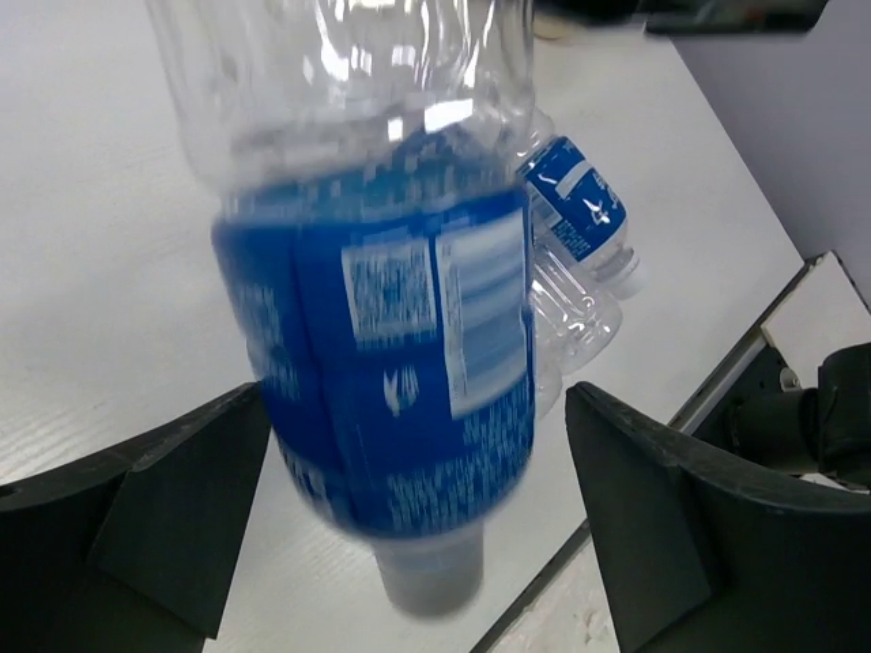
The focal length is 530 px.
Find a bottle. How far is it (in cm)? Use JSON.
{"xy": [579, 216], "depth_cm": 33.0}
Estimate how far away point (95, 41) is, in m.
0.272
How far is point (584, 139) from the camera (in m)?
0.438
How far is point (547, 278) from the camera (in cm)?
33.9
